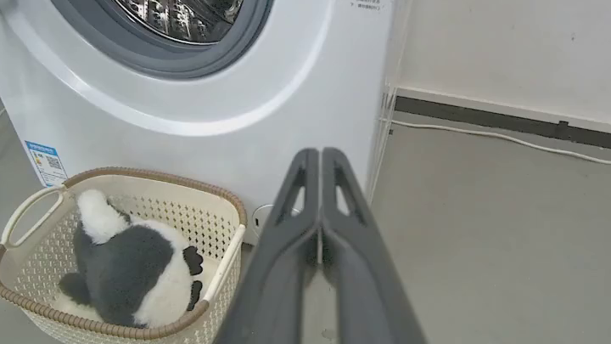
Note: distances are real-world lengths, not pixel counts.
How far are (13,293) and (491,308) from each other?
657 millimetres

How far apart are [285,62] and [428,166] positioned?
1.790 ft

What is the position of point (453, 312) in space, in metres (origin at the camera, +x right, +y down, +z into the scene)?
(0.230, 0.216, 0.663)

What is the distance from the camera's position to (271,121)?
1.716 feet

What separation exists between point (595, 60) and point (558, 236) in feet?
1.293

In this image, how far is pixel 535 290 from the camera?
69.3 cm

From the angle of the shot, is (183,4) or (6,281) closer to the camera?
(6,281)

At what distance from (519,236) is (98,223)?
2.335 ft

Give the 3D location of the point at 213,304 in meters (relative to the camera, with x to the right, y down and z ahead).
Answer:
(-0.109, 0.156, 0.510)

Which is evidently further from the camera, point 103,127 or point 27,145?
point 27,145

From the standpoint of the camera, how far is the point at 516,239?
76.9 cm

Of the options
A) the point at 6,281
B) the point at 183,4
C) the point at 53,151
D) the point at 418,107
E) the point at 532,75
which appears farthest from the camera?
the point at 418,107

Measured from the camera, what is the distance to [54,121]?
66.2cm

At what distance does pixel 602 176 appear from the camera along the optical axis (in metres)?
0.902

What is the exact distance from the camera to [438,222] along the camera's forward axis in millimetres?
800

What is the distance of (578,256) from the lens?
2.430 feet

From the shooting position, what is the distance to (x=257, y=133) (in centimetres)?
54.2

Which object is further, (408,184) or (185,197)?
(408,184)

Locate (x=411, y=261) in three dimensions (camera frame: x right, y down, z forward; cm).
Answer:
(18.2, 15.2, 73.3)

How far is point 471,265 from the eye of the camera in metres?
0.728

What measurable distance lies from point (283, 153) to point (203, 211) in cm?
18.3

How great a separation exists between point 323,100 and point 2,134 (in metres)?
0.892

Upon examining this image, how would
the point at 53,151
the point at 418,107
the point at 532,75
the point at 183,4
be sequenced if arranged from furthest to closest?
the point at 418,107, the point at 532,75, the point at 183,4, the point at 53,151
